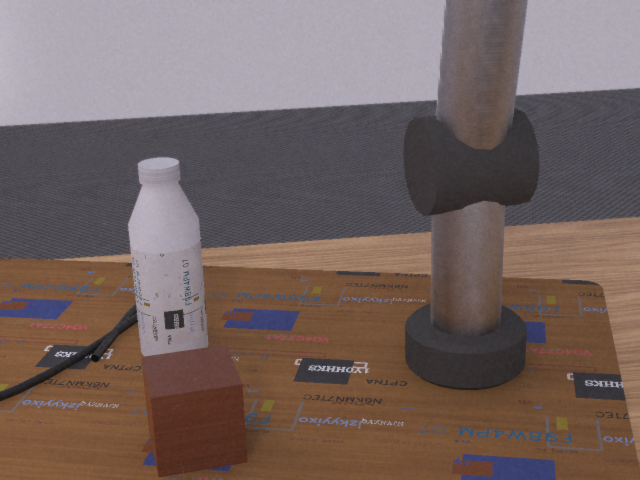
(1) Which one is farther, camera-wise: the bottle at pixel (167,262) or the block at pixel (194,410)?
Solution: The bottle.
(2) Which one is farther, camera-wise: pixel (209,251) or pixel (87,223)?
Solution: Pixel (87,223).
(3) Which one is farther, camera-wise: pixel (209,220) or pixel (112,159)?
Solution: Pixel (112,159).
(4) Which one is farther, camera-wise: pixel (161,264) or pixel (203,396)?
Solution: Pixel (161,264).
(5) Estimate depth: pixel (255,174). Report lengths in centimetres.
Solution: 424.7 centimeters.
(6) Calculate the distance from the block at pixel (194,410) to pixel (87,223). Report lengths in centimetres.
Solution: 321.2 centimeters.
(7) Pixel (255,174) to the bottle at pixel (167,262), how far in centimetres?
Solution: 350.2 centimeters.
